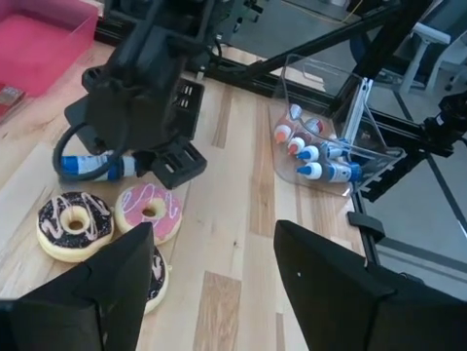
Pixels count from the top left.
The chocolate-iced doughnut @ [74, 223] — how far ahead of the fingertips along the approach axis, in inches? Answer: 8.5 inches more.
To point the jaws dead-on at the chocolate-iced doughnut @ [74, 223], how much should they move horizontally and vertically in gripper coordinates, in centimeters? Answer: Move 13.9 centimeters left and 11.1 centimeters down.
